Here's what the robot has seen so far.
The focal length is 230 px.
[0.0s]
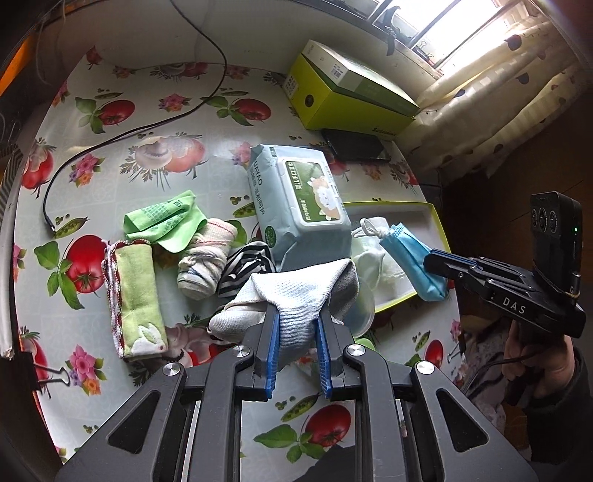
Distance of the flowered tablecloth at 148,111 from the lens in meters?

I'd estimate 0.26m.

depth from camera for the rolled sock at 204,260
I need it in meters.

Close to 0.20m.

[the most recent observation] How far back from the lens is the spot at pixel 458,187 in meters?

Approximately 0.86m.

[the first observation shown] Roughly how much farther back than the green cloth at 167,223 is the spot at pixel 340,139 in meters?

The spot at pixel 340,139 is farther by 0.19m.

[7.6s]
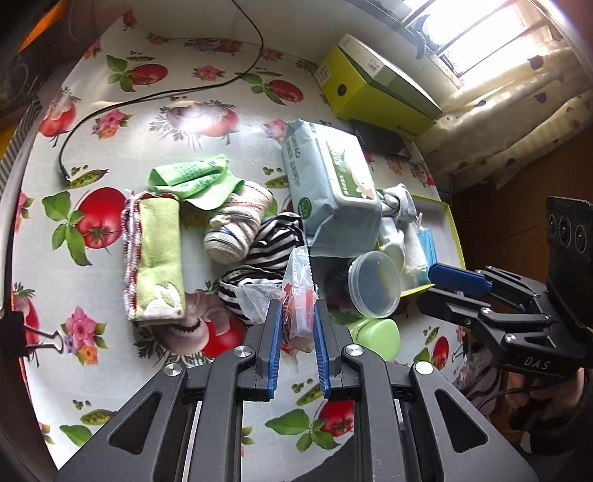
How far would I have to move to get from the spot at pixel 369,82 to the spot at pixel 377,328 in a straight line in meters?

My estimate is 0.37m.

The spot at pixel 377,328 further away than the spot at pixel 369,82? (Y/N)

N.

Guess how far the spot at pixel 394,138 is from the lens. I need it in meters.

0.44m or so.

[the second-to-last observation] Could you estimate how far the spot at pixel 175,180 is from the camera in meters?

0.25m, roughly.

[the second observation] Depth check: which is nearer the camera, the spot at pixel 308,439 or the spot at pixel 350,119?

The spot at pixel 308,439, it seems.

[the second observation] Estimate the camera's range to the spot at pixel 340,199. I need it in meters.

Its depth is about 0.22m.

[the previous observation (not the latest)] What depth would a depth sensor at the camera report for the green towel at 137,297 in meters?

Estimated at 0.17m.

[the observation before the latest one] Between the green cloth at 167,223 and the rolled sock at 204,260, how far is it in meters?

My estimate is 0.07m.

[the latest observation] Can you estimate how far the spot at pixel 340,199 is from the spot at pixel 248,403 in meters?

My estimate is 0.23m.

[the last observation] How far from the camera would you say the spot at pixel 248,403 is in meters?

It's roughly 0.19m from the lens.

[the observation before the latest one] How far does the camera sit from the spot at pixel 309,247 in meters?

Roughly 0.24m from the viewpoint.

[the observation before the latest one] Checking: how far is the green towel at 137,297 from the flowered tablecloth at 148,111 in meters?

Looks like 0.30m.

